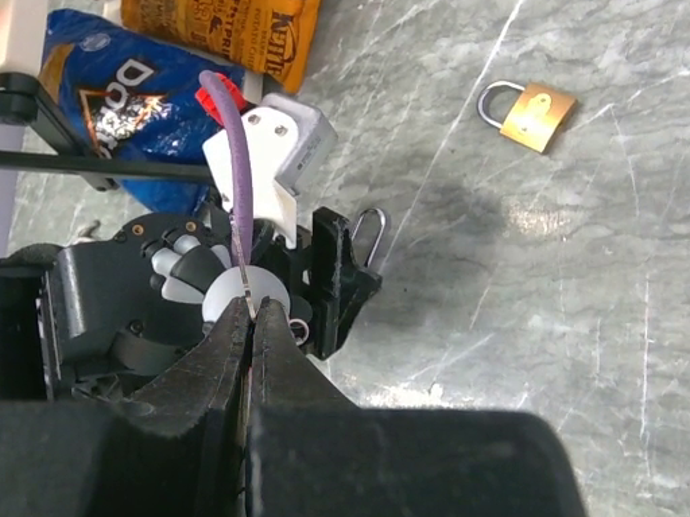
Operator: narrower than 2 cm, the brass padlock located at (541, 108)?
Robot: No.
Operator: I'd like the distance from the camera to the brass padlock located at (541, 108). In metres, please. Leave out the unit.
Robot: 0.324
